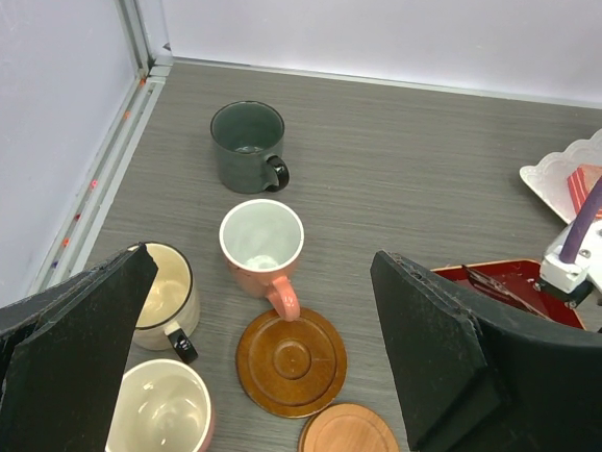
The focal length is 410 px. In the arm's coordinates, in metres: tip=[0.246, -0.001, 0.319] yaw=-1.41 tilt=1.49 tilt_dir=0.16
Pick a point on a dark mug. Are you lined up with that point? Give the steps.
Dark mug: pixel (246, 129)
Going straight down, the gripper lands at: (260, 407)
Error right in the picture ≈ -0.020 m
Error up in the picture ≈ 0.331 m
Picture right, in the arm's axes = (cos(yaw), sin(yaw)) = (cos(-1.41), sin(-1.41)) = (0.160, -0.987)
Picture up, in the arm's axes = (-sin(yaw), cos(yaw)) = (0.987, 0.160)
Move = error right × picture right + error up × picture up = -0.020 × (0.160, -0.987) + 0.331 × (0.987, 0.160) = (0.323, 0.073) m
Target = tip + move = (0.246, -0.001) + (0.323, 0.073) = (0.569, 0.072) m
Distance to move = √(0.323² + 0.073²) = 0.331 m
Lined up (within 0.02 m)? 0.331 ≥ 0.02, so no
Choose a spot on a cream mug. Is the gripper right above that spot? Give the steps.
Cream mug: pixel (260, 230)
Going straight down, the gripper lands at: (260, 407)
Error right in the picture ≈ -0.001 m
Error up in the picture ≈ 0.169 m
Picture right, in the arm's axes = (cos(yaw), sin(yaw)) = (cos(-1.41), sin(-1.41)) = (0.160, -0.987)
Picture up, in the arm's axes = (-sin(yaw), cos(yaw)) = (0.987, 0.160)
Move = error right × picture right + error up × picture up = -0.001 × (0.160, -0.987) + 0.169 × (0.987, 0.160) = (0.167, 0.028) m
Target = tip + move = (0.246, -0.001) + (0.167, 0.028) = (0.413, 0.027) m
Distance to move = √(0.167² + 0.028²) = 0.169 m
Lined up (within 0.02 m)? 0.169 ≥ 0.02, so no
